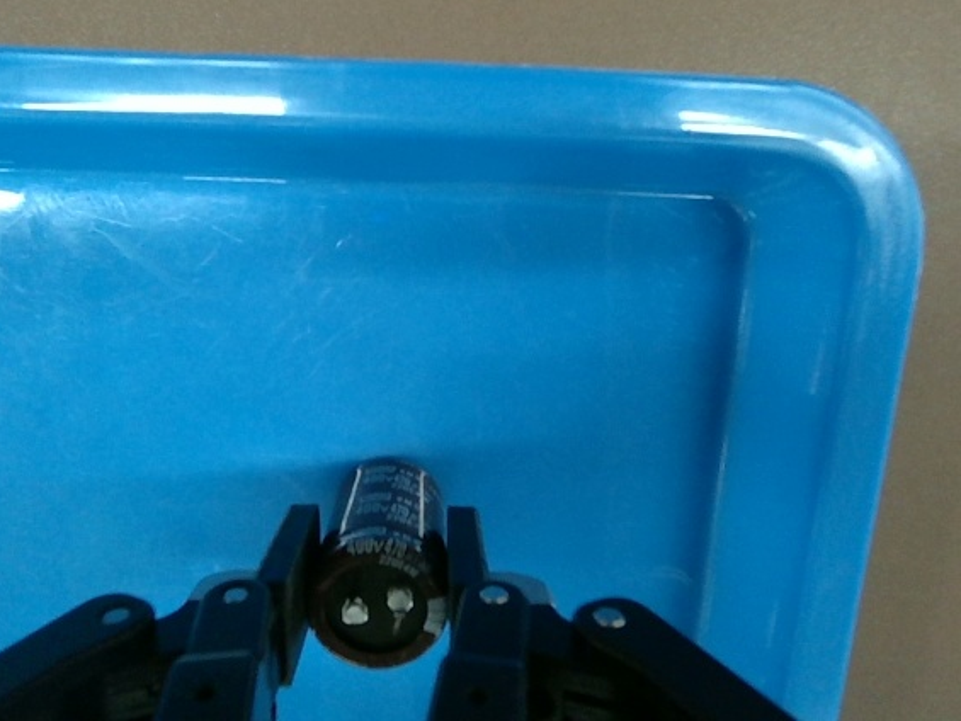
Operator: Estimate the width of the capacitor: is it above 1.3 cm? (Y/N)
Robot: Y.
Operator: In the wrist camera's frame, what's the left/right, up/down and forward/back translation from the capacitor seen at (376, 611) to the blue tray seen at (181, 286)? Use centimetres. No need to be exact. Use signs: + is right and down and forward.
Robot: -5, -7, 3
